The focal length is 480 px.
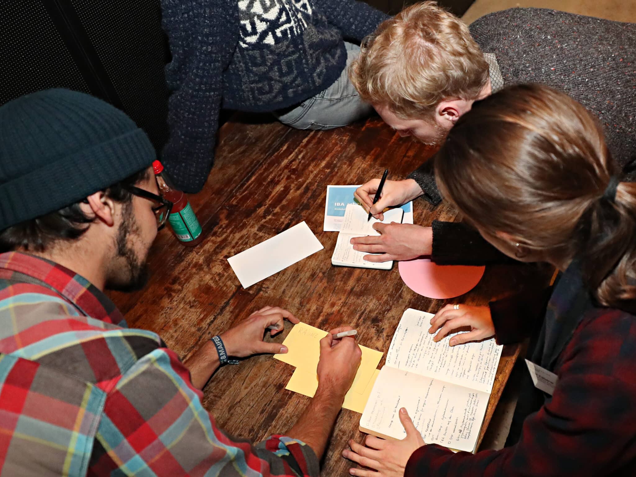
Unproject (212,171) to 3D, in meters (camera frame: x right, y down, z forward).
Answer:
(-0.44, -0.28, 1.98)

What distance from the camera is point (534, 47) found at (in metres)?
1.41

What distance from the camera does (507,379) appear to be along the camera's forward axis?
4.03ft

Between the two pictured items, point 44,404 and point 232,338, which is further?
point 232,338

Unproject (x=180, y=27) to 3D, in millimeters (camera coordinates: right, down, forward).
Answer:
(-516, -793, 1808)

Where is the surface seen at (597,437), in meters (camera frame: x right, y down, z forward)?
(0.48, 0.34, 0.83)

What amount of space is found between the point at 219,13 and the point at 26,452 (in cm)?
155

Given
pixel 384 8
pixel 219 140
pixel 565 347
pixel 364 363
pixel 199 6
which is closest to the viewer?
pixel 565 347

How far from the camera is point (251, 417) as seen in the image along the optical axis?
4.15ft

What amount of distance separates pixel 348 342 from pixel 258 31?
1.29 metres

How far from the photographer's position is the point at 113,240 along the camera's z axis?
1.11 m

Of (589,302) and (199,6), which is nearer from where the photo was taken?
(589,302)

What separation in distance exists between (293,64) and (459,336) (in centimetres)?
132

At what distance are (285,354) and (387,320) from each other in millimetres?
311

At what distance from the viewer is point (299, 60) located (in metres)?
2.02

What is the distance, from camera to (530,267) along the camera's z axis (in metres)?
1.42

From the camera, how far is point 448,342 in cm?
131

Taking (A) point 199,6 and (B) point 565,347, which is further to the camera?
(A) point 199,6

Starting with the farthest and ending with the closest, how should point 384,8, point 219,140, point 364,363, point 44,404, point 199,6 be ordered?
1. point 384,8
2. point 219,140
3. point 199,6
4. point 364,363
5. point 44,404

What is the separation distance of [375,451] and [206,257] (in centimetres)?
85

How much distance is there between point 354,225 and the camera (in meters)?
1.64

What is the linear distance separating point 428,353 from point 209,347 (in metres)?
0.61

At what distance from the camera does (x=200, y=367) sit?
52.2 inches
